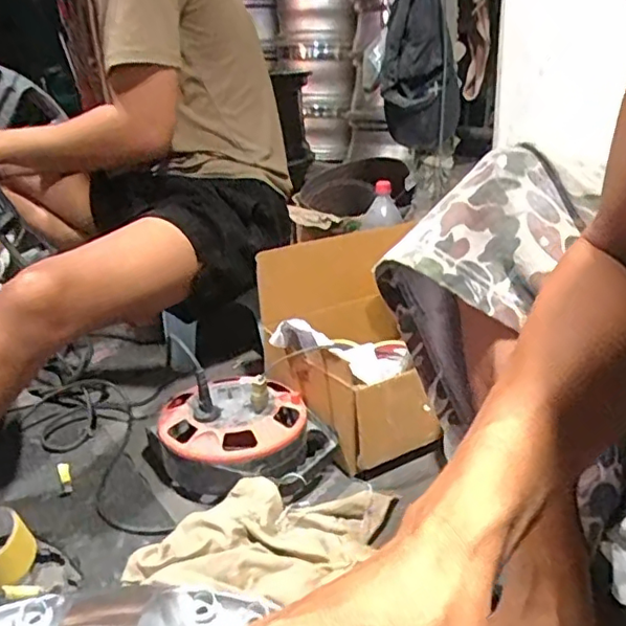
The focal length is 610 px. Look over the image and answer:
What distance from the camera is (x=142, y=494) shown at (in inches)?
32.61

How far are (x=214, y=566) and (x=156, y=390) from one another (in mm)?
437

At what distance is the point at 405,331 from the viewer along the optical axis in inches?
24.23

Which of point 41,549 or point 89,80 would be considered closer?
point 41,549

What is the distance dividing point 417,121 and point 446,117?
5.3cm

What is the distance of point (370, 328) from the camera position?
1.096m

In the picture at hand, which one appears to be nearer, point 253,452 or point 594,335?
point 594,335

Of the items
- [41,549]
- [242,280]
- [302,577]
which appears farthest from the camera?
[242,280]

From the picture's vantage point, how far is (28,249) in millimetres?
1674

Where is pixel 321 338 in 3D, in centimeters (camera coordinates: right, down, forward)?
(1.2, 3.5, 83.3)

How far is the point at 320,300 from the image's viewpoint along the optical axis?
1043mm

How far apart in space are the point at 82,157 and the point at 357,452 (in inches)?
23.95

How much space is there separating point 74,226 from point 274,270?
50.6cm

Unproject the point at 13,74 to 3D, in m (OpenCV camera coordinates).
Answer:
(-0.711, -0.564, 1.439)

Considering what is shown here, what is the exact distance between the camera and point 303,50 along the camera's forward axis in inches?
95.77

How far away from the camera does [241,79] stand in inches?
38.23

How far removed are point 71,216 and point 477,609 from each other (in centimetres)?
114.7

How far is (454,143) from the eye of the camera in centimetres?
113.2

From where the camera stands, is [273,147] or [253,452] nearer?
[253,452]

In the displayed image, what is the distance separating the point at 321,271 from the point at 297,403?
0.252 meters

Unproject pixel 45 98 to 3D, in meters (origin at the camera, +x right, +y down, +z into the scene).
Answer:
(-0.673, -0.539, 1.530)

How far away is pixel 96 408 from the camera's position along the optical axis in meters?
1.030

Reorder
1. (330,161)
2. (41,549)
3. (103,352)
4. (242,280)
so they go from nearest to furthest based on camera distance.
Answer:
(41,549) < (242,280) < (103,352) < (330,161)
